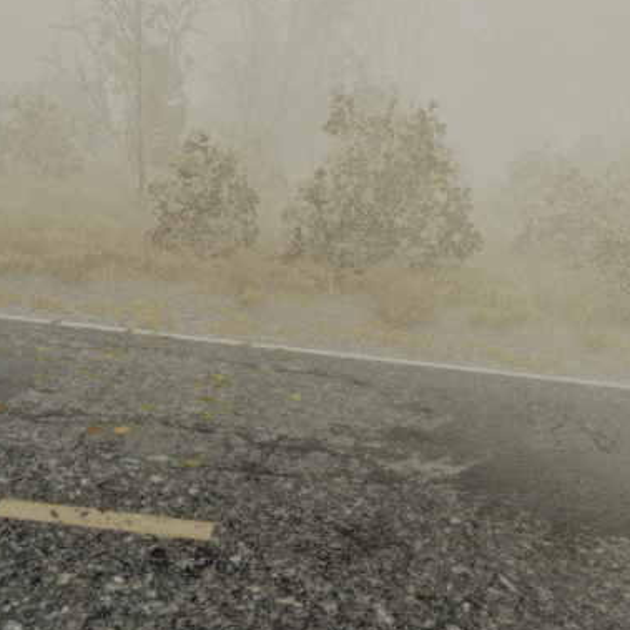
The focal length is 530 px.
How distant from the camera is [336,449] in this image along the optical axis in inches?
183

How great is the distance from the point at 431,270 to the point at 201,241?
15.8 feet

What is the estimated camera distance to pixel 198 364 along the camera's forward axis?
6.00m

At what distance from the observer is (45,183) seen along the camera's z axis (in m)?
15.6

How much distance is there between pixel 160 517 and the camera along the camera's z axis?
3491mm

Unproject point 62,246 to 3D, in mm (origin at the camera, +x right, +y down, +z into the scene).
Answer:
(-4478, -1170, 9303)

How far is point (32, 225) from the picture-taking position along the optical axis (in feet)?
35.8

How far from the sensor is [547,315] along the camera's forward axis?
10.4m

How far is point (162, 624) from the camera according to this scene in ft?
8.91

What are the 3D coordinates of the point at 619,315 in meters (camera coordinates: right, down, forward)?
(5.92, 0.08, 11.05)

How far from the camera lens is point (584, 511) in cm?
429

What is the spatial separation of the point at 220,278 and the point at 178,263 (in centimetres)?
84

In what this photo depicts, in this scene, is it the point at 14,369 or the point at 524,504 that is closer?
the point at 524,504

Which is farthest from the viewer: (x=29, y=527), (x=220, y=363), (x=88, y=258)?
(x=88, y=258)

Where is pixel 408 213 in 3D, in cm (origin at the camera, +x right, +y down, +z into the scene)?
(172, -185, 1066)

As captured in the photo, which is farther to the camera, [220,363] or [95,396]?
[220,363]

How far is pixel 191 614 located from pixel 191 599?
10 cm

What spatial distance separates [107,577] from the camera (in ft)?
9.68

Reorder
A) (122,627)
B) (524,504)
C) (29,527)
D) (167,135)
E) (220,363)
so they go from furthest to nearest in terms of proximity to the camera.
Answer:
(167,135), (220,363), (524,504), (29,527), (122,627)

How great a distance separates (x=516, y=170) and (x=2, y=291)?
652 inches

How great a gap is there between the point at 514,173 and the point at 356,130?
10.4 metres

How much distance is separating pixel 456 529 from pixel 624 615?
1.11m

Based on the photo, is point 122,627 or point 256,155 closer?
point 122,627
